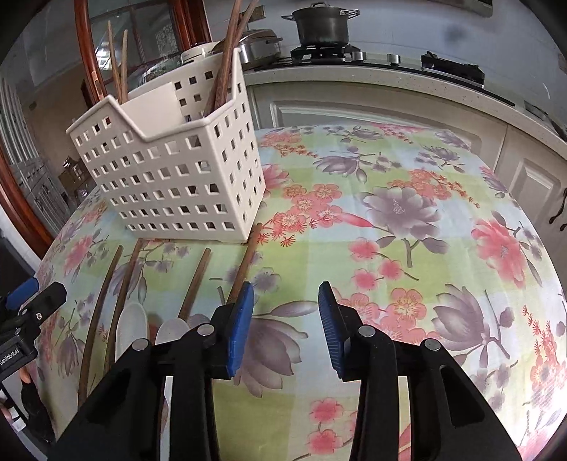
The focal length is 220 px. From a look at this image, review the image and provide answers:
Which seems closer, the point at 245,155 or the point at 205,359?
the point at 205,359

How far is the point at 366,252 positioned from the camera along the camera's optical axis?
162mm

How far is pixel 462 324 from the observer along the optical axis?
104mm

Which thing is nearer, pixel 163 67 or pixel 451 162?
pixel 451 162

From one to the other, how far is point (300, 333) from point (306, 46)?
0.877m

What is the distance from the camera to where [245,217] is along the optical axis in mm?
178

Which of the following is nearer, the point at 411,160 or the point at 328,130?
the point at 411,160

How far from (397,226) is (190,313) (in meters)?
0.183

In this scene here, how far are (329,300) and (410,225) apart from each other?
0.402 feet

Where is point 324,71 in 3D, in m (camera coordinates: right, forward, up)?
(0.102, 0.444, 0.397)

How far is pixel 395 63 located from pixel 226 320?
0.661 m

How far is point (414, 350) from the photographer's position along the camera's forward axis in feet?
0.221

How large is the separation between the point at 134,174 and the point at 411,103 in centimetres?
55.1

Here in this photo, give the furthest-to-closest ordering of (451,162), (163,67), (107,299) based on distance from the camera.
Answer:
1. (163,67)
2. (451,162)
3. (107,299)

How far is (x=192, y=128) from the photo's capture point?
0.364ft

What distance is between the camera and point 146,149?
4.83 inches

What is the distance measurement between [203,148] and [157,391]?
0.409 feet

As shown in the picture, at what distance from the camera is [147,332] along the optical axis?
12.0 cm

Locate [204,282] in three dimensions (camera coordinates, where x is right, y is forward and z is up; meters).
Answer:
(-0.063, 0.164, -0.041)

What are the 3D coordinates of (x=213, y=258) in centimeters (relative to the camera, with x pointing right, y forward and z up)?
(-5.9, 18.0, -2.4)

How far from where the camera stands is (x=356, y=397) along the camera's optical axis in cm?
9.3

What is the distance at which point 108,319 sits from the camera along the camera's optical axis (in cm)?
14.6

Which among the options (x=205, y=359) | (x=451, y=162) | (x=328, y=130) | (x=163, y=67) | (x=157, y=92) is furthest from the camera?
(x=163, y=67)
